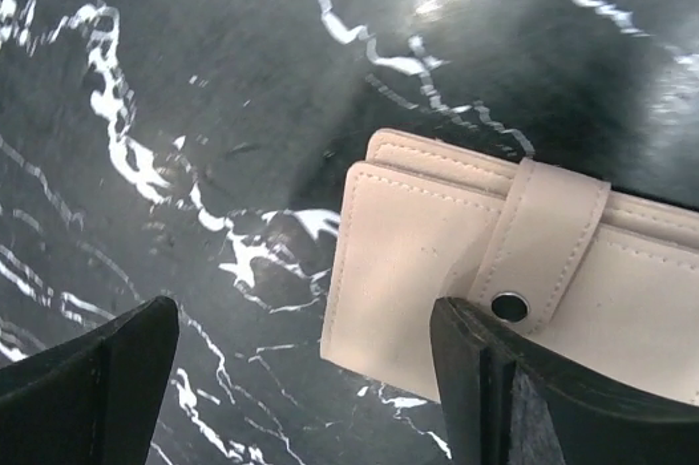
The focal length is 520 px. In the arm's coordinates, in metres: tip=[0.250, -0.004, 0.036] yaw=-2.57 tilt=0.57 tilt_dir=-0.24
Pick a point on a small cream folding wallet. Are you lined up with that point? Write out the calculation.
Small cream folding wallet: pixel (633, 287)
Spot straight below the gripper: (325, 280)
Offset right in the image ≈ 0.082 m
Offset up in the image ≈ 0.018 m
Image right, in the arm's axes = (cos(yaw), sin(yaw)) = (cos(-2.57), sin(-2.57)) = (-0.841, -0.541)
Image up, in the arm's axes = (-sin(yaw), cos(yaw)) = (0.541, -0.841)
Move = offset right * image right + offset up * image up = 0.082 * (-0.841, -0.541) + 0.018 * (0.541, -0.841) = (-0.059, -0.060) m
New position = tip + move = (0.250, -0.004) + (-0.059, -0.060) = (0.191, -0.064) m
Distance to move = sqrt((-0.059)^2 + (-0.060)^2) = 0.084 m
Lined up (within 0.02 m)? 0.084 >= 0.02, so no
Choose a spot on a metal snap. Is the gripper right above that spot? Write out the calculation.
Metal snap: pixel (509, 307)
Spot straight below the gripper: (325, 280)
Offset right in the image ≈ 0.055 m
Offset up in the image ≈ 0.006 m, after correcting for the viewing angle (in raw pixels, the point is below the landing spot)
Image right, in the arm's axes = (cos(yaw), sin(yaw)) = (cos(-2.57), sin(-2.57)) = (-0.841, -0.541)
Image up, in the arm's axes = (-sin(yaw), cos(yaw)) = (0.541, -0.841)
Move = offset right * image right + offset up * image up = 0.055 * (-0.841, -0.541) + 0.006 * (0.541, -0.841) = (-0.043, -0.035) m
New position = tip + move = (0.250, -0.004) + (-0.043, -0.035) = (0.207, -0.039) m
Distance to move = sqrt((-0.043)^2 + (-0.035)^2) = 0.055 m
Lined up (within 0.02 m)? 0.055 >= 0.02, so no
